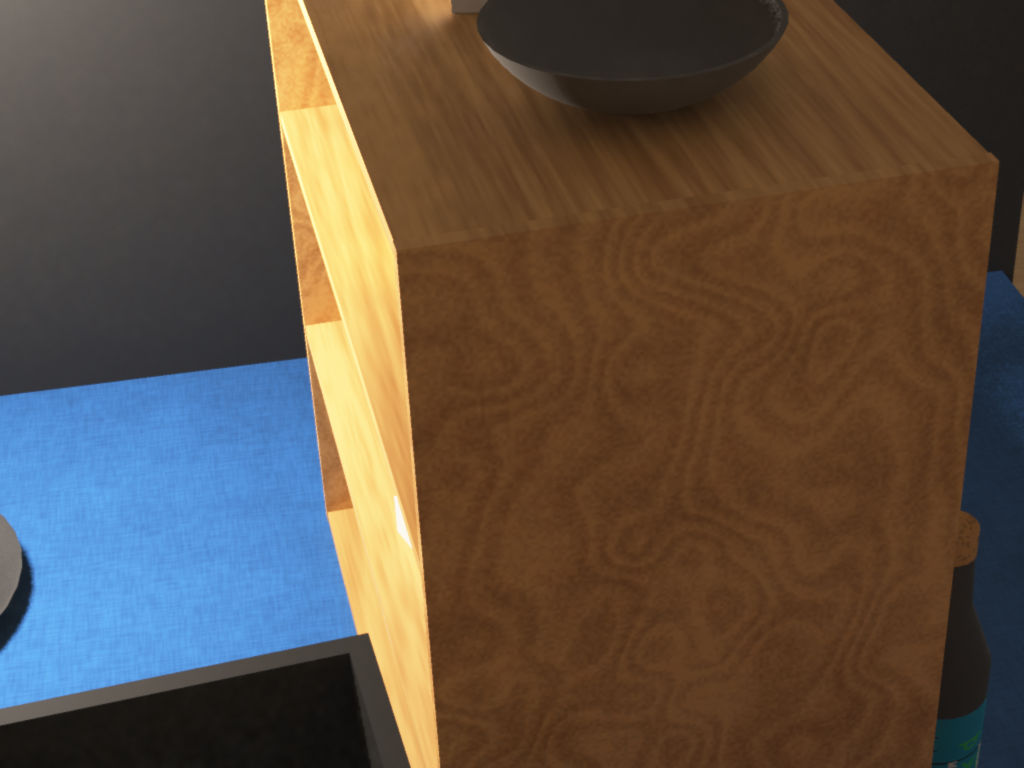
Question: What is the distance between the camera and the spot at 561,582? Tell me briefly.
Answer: About 855 millimeters from the camera.

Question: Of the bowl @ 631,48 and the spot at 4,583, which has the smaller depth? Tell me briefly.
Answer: The bowl @ 631,48 is closest.

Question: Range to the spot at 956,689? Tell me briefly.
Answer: Looks like 1059 millimeters.

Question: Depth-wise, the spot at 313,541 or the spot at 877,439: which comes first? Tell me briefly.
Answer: The nearer one is the spot at 877,439.

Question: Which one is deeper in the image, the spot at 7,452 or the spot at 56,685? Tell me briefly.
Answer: It's the spot at 7,452.

